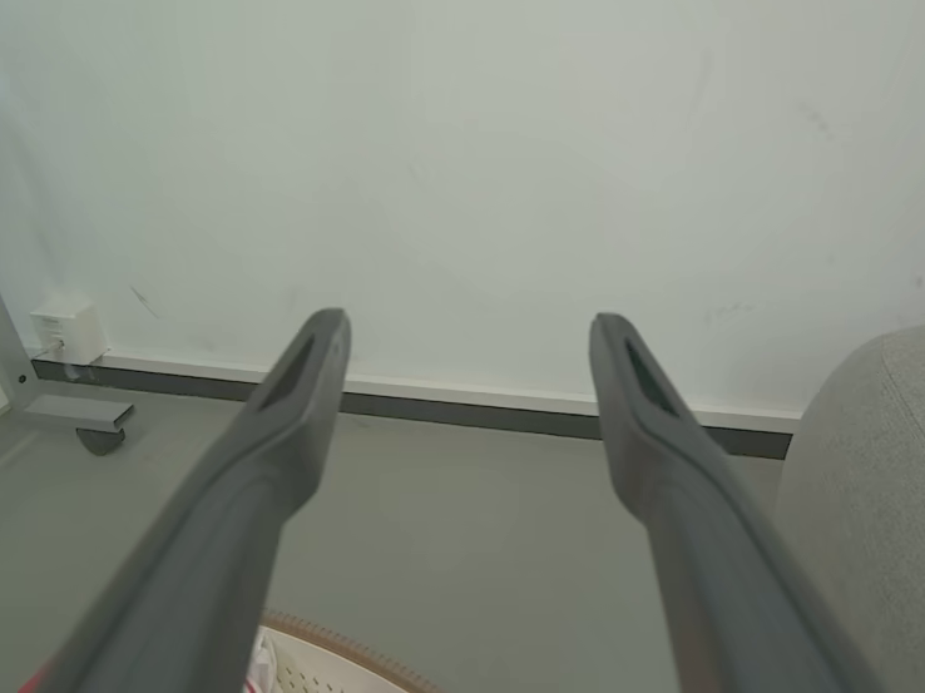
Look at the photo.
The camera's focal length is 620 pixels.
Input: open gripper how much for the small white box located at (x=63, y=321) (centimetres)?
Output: I'd estimate 9.8 centimetres.
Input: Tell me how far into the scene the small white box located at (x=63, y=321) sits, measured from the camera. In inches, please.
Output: 36.8 inches from the camera.
